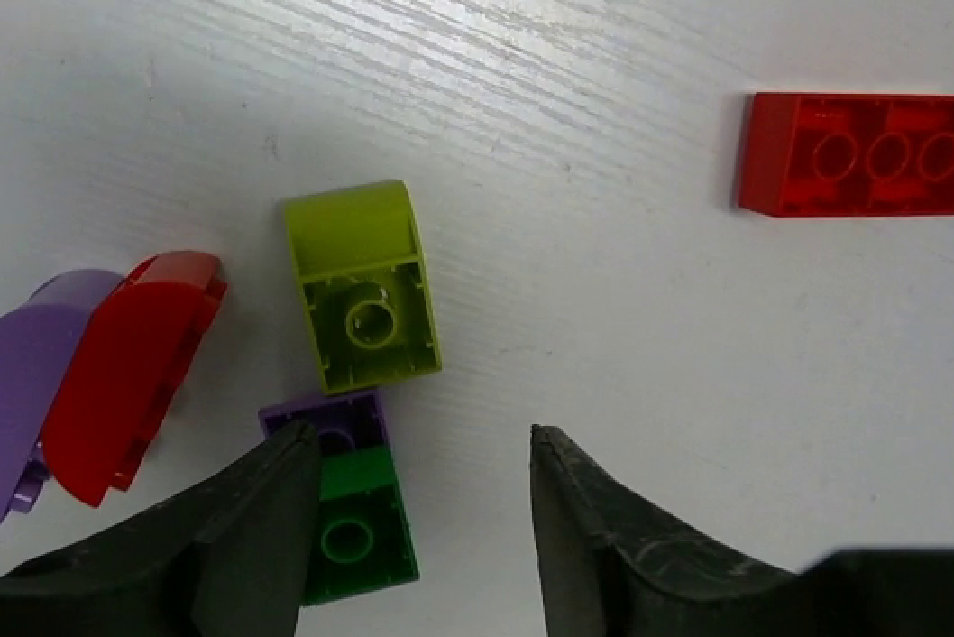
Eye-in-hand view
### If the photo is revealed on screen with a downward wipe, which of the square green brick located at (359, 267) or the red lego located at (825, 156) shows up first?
the red lego

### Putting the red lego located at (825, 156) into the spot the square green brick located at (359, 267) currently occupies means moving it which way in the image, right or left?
left

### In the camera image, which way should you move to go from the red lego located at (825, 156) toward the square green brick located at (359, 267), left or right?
left

